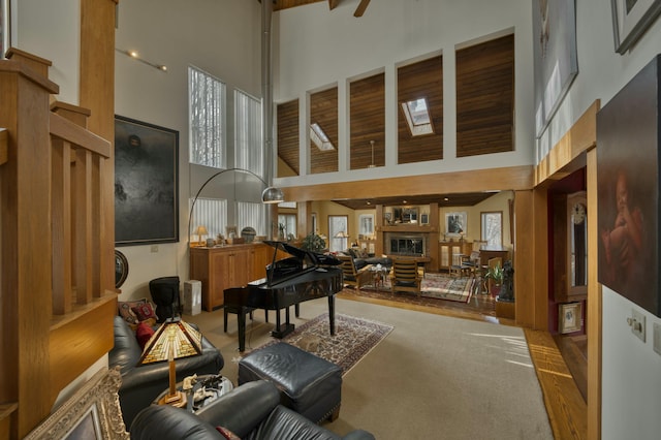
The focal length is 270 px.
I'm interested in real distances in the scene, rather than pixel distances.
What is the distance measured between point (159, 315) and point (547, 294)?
628 centimetres

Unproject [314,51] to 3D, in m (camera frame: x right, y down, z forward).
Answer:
(-0.39, -4.17, 6.68)

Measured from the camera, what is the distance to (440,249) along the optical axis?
33.0 feet

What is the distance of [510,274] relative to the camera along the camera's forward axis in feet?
15.2

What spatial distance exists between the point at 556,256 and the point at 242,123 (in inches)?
271

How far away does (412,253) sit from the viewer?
34.3 feet

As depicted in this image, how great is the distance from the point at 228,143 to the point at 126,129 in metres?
2.10

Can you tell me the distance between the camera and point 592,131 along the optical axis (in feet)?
5.81

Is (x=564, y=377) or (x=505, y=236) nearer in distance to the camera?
(x=564, y=377)

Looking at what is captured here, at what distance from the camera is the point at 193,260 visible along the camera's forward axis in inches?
210

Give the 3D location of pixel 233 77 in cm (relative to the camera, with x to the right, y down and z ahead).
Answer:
(-230, -338, 644)

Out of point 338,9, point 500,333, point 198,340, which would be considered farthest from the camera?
point 338,9

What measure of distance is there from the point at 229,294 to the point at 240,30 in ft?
21.1

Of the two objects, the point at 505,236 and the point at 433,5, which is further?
the point at 505,236

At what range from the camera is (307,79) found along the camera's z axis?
6734 mm

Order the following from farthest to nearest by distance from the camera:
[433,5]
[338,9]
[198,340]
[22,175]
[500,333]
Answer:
[338,9]
[433,5]
[500,333]
[198,340]
[22,175]

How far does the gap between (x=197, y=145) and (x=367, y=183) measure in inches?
144

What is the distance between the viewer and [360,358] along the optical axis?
3.32 m

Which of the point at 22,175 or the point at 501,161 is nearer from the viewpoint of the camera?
the point at 22,175

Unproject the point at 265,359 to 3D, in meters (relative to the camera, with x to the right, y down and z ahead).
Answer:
(-0.58, 1.25, 2.42)

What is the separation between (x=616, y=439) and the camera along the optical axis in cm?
155

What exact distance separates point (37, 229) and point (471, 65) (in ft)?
22.5

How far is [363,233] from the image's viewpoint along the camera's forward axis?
1208 centimetres
